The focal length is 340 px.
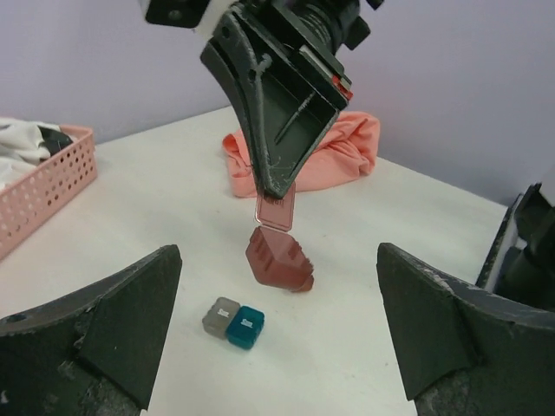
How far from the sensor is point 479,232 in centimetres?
55.3

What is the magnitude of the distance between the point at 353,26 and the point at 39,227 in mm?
475

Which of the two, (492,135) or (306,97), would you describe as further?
(492,135)

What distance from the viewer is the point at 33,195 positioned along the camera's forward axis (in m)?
0.444

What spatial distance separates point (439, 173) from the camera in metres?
0.745

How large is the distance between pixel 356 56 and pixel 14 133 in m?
0.651

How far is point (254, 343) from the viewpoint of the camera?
35.4 cm

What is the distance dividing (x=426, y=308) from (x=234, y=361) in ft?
0.929

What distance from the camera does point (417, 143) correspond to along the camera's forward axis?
2.449 feet

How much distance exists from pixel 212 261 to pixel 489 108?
1.913 ft

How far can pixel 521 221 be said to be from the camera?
394 mm

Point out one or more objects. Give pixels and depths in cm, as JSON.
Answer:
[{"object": "dark red box", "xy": [277, 260], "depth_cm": 17.8}]

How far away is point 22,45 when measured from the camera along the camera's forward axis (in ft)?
1.824

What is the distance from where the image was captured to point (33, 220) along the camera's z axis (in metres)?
0.452

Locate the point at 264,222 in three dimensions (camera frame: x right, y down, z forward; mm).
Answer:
(-12, 9, 208)

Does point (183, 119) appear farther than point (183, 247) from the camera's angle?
Yes

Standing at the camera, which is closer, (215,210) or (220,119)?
(215,210)

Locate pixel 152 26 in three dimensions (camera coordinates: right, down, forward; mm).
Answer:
(-276, -383, 709)
